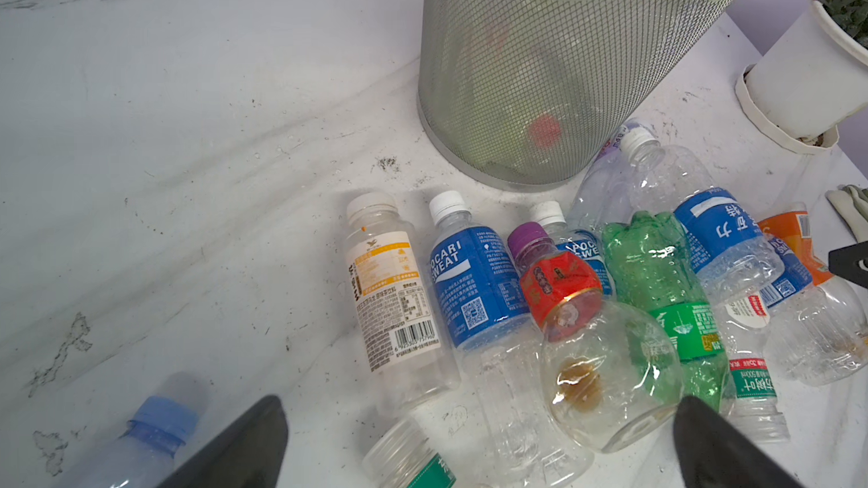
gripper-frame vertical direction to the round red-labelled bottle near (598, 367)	down
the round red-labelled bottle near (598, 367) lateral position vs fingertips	7.2 centimetres to the right
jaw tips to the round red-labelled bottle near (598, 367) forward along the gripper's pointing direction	10.3 centimetres
